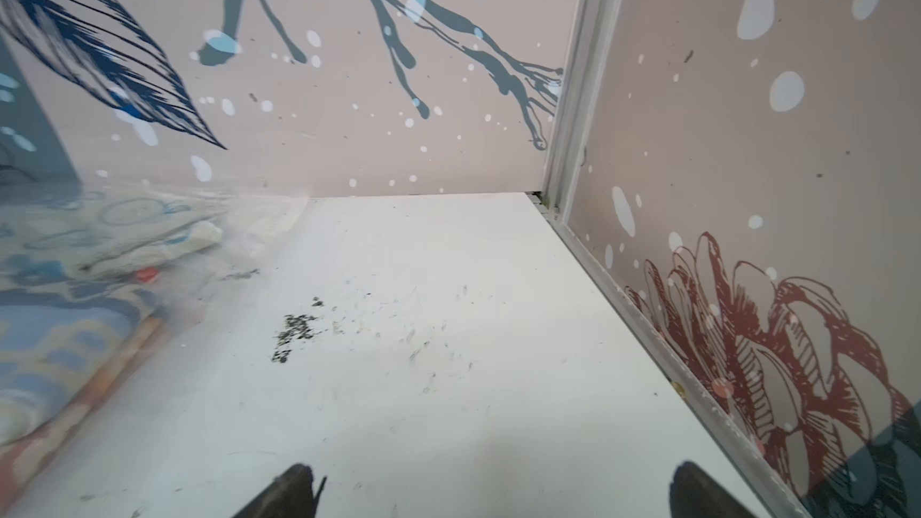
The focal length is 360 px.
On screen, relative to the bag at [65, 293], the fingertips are lower.
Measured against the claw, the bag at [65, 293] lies left.
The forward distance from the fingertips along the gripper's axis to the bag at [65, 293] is 0.14 meters.
